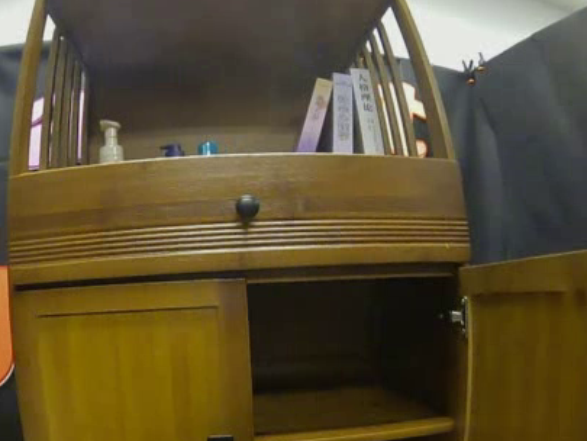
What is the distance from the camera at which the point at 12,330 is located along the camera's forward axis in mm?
423

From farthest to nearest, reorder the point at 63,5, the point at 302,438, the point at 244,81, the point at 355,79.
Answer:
the point at 244,81 → the point at 355,79 → the point at 63,5 → the point at 302,438

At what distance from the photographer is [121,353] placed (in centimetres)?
44.1

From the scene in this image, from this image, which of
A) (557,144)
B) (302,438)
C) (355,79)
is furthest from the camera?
(557,144)

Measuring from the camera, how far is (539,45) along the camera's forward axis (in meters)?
1.117

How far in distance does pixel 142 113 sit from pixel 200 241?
507 mm

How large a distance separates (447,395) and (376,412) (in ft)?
0.323

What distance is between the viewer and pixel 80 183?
1.578 ft

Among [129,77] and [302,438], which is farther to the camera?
[129,77]

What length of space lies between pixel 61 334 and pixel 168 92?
625 millimetres

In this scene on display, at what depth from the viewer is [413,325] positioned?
2.144 feet

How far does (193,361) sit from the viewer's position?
1.490 feet

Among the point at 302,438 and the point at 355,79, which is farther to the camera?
the point at 355,79

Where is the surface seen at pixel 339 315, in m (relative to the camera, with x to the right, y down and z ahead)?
(0.089, 0.197, 0.848)

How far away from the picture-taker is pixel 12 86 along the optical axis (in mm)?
906

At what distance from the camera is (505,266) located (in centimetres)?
46.4

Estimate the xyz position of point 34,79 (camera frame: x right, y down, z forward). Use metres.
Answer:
(-0.335, -0.246, 0.547)

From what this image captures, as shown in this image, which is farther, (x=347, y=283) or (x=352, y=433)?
(x=347, y=283)

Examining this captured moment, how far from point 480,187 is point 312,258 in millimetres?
879

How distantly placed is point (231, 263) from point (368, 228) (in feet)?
0.525

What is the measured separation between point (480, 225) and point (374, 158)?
74.1 centimetres

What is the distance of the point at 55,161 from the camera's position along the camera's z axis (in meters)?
0.624

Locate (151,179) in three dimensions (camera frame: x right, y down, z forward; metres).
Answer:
(-0.153, -0.057, 0.498)
